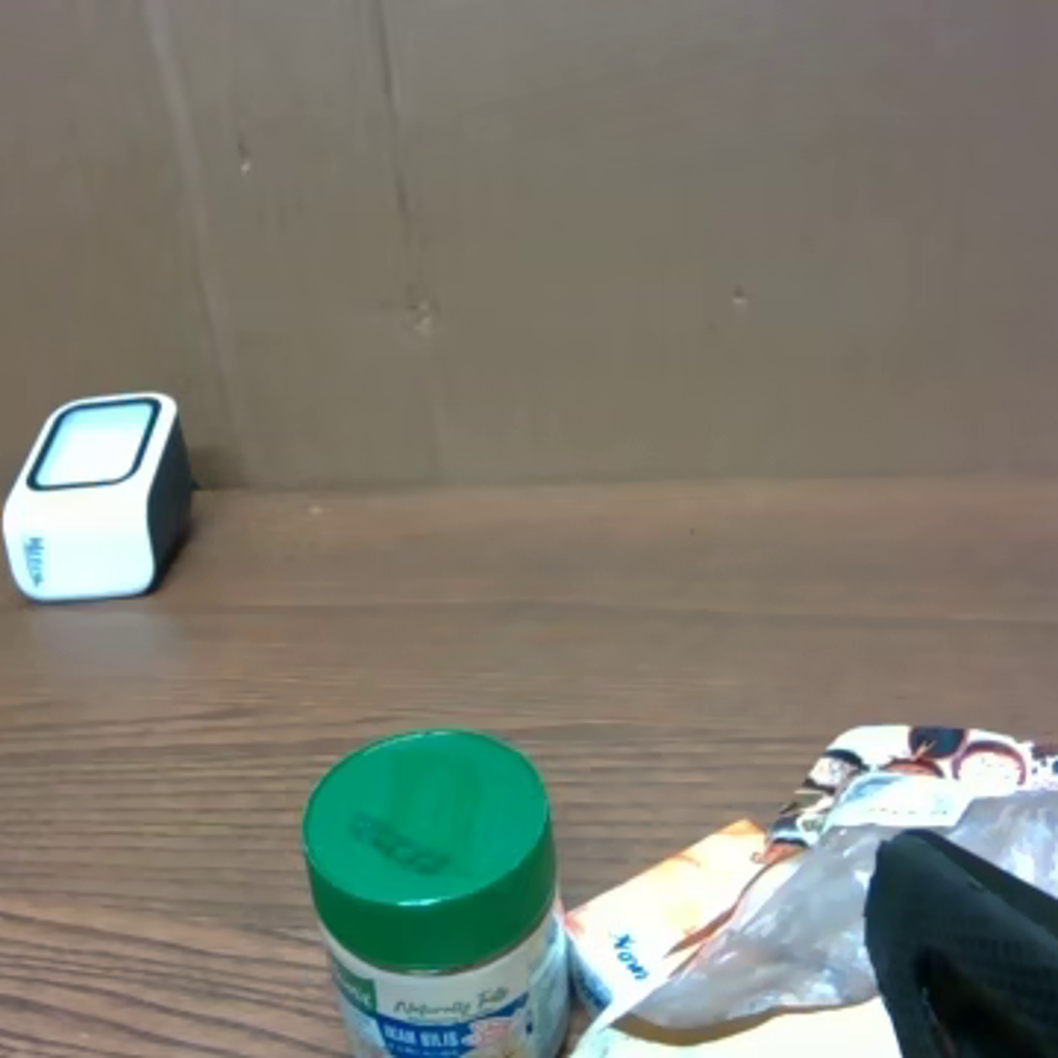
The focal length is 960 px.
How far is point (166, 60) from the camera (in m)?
0.59
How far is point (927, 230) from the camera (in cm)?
52.5
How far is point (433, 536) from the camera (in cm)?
59.3
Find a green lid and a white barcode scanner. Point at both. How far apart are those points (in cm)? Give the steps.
Green lid: at (427, 880), depth ≈ 23.1 cm
White barcode scanner: at (98, 492), depth ≈ 55.6 cm
Gap across the image ≈ 21.6 cm
Depth gap = 55.6 − 23.1 = 32.5 cm
Distance = √(gap across the image² + depth gap²) = √(21.6² + 32.5²) = 39.0 cm
